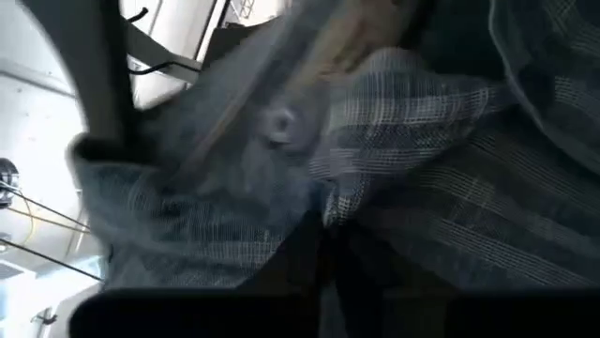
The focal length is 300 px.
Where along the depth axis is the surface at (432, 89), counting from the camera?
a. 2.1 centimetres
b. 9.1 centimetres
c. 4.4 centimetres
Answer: b. 9.1 centimetres
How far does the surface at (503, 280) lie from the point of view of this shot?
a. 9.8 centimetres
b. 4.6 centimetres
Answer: a. 9.8 centimetres
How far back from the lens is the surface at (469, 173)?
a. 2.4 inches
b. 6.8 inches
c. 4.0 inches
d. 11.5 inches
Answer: c. 4.0 inches
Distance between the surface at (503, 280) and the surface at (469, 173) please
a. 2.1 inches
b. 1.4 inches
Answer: b. 1.4 inches
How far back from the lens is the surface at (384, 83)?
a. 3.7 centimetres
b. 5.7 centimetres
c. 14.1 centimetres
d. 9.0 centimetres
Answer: d. 9.0 centimetres
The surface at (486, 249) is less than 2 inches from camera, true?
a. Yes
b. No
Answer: b. No
